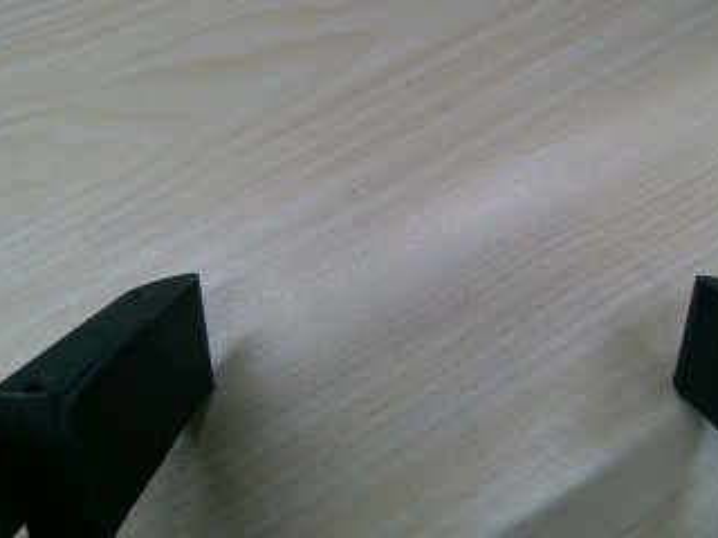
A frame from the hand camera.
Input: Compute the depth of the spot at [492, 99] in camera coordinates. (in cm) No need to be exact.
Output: ~16 centimetres
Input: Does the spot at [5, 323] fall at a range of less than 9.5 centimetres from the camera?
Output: no
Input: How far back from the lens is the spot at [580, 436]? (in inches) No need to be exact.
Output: ~5 inches
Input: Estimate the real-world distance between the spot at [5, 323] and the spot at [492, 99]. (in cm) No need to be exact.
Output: ~16 centimetres
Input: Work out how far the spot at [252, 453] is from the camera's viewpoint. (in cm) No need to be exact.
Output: ~12 centimetres
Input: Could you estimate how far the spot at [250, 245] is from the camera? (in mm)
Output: ~144 millimetres
